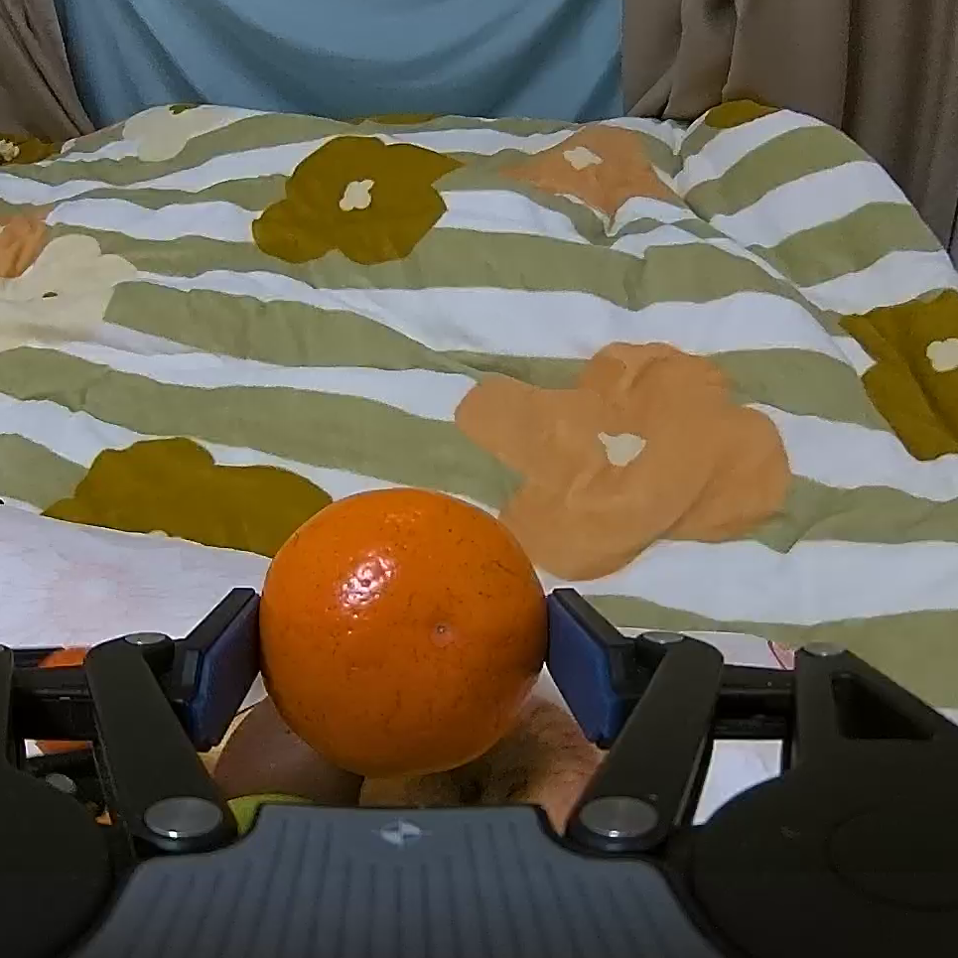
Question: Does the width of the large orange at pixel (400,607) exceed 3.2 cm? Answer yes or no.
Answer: yes

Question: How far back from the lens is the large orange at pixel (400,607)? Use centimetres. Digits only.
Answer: 12.3

